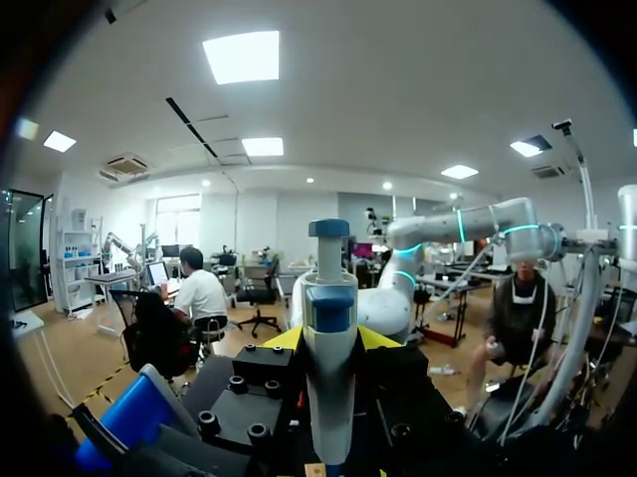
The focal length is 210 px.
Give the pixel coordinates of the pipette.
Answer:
[329,327]

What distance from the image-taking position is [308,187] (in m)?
4.984

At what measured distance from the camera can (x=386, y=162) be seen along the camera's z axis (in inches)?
139.19

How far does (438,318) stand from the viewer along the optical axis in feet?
9.656

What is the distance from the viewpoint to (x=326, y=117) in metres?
2.160

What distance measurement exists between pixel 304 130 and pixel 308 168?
1.221 m

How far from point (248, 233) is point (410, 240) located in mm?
4822

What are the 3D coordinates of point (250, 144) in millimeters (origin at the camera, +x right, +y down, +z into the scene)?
(-1123, -1503, 2629)

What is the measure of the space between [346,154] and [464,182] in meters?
3.092

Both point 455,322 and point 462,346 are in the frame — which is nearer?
point 462,346

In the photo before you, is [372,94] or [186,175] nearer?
[372,94]

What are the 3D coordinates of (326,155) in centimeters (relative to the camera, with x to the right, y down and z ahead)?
(-2.5, -158.1, 333.4)

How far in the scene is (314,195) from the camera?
522.1cm

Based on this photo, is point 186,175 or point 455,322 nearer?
point 455,322

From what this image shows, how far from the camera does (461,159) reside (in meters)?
2.937

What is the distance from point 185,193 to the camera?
449.1cm

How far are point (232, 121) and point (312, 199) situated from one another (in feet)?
10.781

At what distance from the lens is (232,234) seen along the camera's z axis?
189.74 inches
